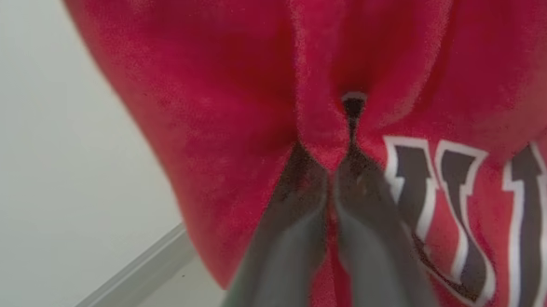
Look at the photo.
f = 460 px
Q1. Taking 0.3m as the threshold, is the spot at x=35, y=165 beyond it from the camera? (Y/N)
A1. Y

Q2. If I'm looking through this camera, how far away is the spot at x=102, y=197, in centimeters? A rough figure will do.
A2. 71cm

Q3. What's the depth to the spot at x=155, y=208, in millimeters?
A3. 775mm

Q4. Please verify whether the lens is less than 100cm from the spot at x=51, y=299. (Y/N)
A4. Y

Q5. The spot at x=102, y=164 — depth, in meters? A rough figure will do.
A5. 0.70m

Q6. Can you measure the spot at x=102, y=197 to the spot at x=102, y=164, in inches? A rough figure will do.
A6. 2in

